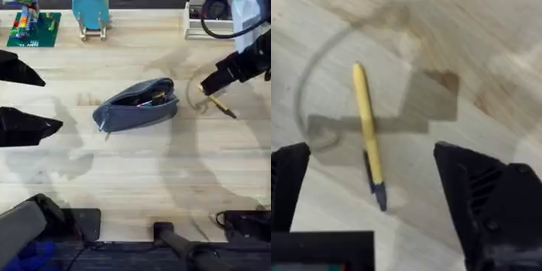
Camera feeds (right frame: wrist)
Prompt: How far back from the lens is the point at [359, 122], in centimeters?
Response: 25.1 cm.

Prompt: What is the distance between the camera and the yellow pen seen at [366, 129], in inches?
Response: 9.7 in.

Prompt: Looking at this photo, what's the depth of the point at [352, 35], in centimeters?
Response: 22.5 cm.

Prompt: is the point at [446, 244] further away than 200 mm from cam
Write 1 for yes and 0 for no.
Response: 1

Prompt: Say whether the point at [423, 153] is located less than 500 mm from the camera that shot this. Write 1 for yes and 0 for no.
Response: 1

